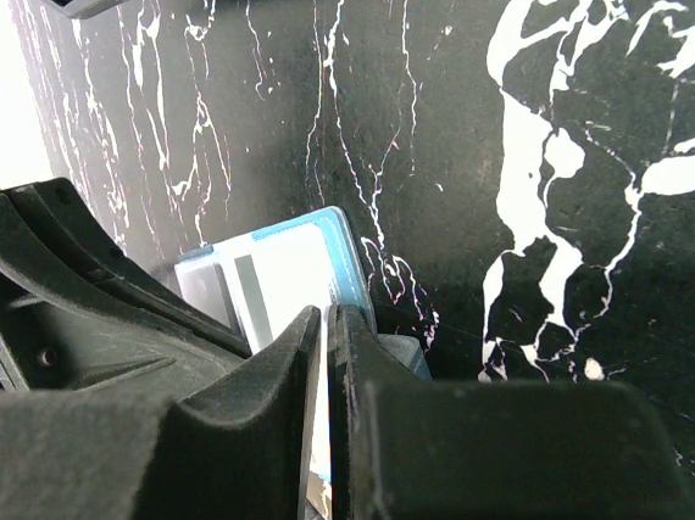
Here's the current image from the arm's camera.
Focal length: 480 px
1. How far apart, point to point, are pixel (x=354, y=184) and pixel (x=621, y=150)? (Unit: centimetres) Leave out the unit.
7.2
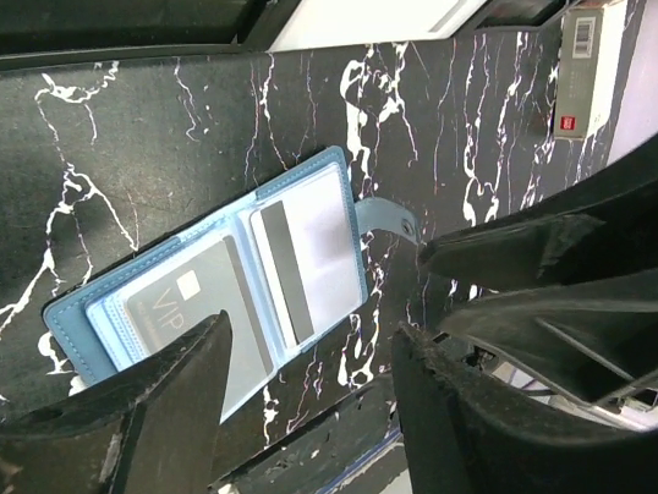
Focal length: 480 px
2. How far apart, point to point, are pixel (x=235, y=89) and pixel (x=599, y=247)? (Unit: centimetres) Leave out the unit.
17.3
